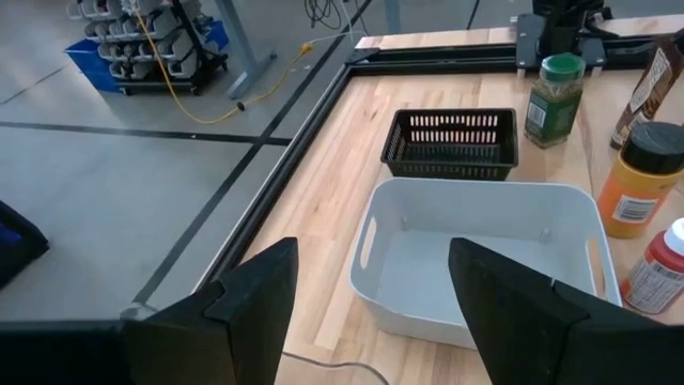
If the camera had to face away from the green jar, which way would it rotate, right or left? left
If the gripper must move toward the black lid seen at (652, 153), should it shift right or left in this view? right
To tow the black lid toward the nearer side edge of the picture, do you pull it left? no
